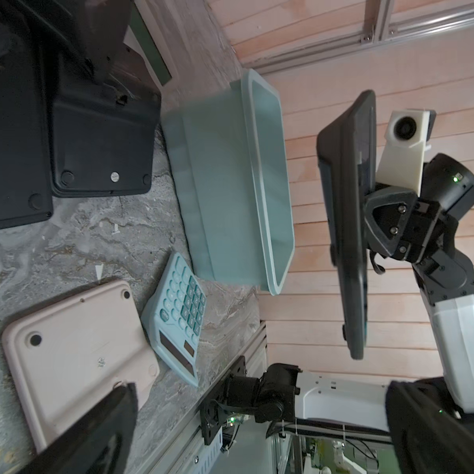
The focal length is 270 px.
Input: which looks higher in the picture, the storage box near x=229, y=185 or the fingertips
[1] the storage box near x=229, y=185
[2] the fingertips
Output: [1]
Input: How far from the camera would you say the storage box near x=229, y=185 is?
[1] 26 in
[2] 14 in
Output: [2]
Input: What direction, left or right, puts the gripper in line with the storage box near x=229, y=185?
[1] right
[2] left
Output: [2]
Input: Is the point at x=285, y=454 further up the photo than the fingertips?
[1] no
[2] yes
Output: [1]
